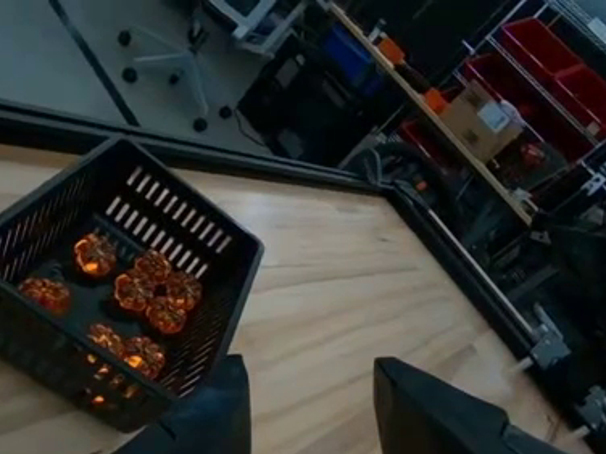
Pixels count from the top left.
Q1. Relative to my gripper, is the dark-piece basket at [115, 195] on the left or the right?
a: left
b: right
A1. a

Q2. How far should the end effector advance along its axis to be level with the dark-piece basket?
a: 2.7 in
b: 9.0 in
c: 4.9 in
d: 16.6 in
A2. b

